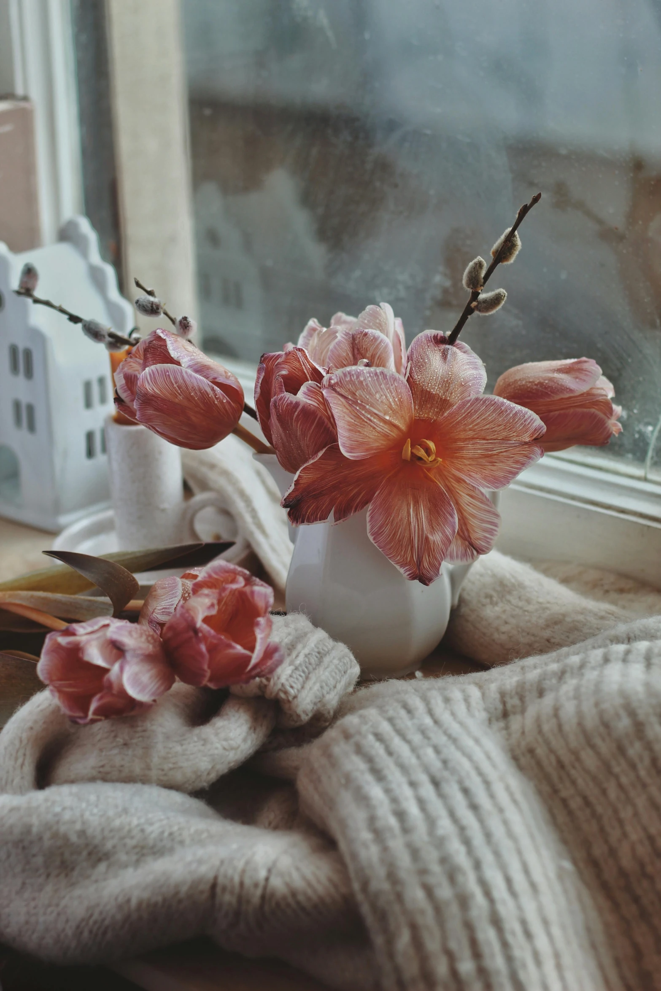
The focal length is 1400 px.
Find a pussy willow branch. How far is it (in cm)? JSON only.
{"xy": [489, 272], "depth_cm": 69.9}
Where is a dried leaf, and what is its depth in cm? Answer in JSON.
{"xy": [102, 576], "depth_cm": 75.2}
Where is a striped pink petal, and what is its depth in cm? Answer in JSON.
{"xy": [412, 522], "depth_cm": 69.5}
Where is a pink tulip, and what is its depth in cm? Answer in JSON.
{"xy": [417, 456], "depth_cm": 69.5}
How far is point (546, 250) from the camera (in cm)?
92.0
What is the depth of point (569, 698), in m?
0.652
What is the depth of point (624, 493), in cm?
91.6
